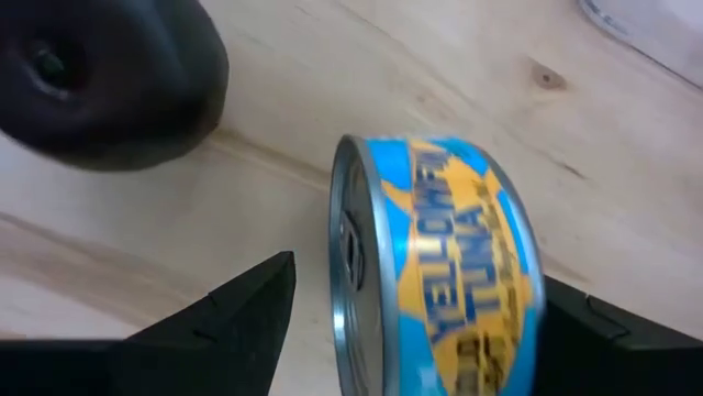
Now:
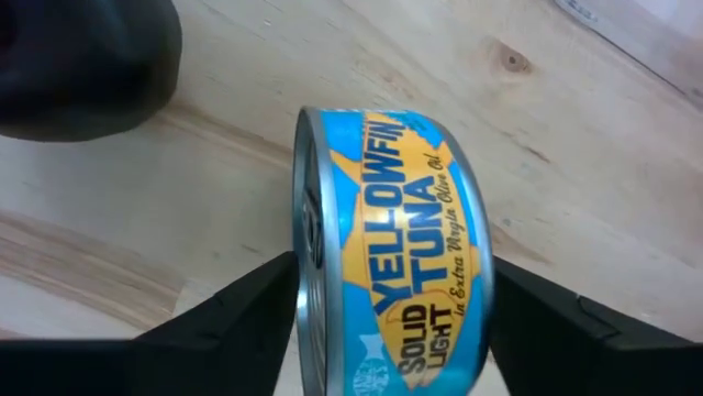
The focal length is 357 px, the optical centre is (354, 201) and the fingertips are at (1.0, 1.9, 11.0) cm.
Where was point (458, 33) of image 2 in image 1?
[491, 53]
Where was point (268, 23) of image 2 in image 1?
[309, 51]
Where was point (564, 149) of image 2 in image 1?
[600, 164]
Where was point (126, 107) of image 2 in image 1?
[182, 137]
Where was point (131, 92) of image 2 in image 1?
[186, 124]
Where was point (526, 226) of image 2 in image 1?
[563, 243]
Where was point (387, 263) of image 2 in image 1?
[442, 294]
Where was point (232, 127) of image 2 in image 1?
[270, 150]
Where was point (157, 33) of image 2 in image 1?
[209, 69]
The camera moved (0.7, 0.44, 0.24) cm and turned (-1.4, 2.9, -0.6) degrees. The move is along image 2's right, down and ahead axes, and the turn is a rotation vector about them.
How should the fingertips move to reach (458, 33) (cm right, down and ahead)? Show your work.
Match in image 1: (491, 53)
Lens distortion: small
Corrected for the turn = (491, 53) rotated by (1.4, -2.9, 0.6) degrees = (474, 47)
Parallax in x = 474 - 458 = 16 px
Pixels from centre = 474 - 354 = 120 px
Depth = (focal length × move right - pixels from centre × move ahead) / parallax = (357 × 0.7 - 120 × 0.24) / 16 = (249.9 - 28.8) / 16 = 221.1 / 16 = 13.8 cm
Right of the camera = (x - centre x) × depth / focal length = (458 - 354) × 13.8 / 357 = 4.0 cm
Down from the camera = (y - centre y) × depth / focal length = (33 - 201) × 13.8 / 357 = -6.5 cm
Offset = (right, down, depth) - fingertips = (4.0, -6.5, 13.8) - (1.0, 1.9, 11.0) = (3.0, -8.4, 2.8) cm
If I closed now, would that point be between the fingertips? no
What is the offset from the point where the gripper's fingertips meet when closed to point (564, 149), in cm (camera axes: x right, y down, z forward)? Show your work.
Match in image 1: (600, 164)
Lens distortion: small, but there's too little parallax to triangulate reliably
Depth ≈ 16.3 cm
Right of the camera = (x - centre x) × depth / focal length = (564 - 354) × 16.3 / 357 = 9.6 cm
Down from the camera = (y - centre y) × depth / focal length = (149 - 201) × 16.3 / 357 = -2.4 cm
Offset = (right, down, depth) - fingertips = (9.6, -2.4, 16.3) - (1.0, 1.9, 11.0) = (8.6, -4.3, 5.3) cm
If I closed now, would that point be between the fingertips? no
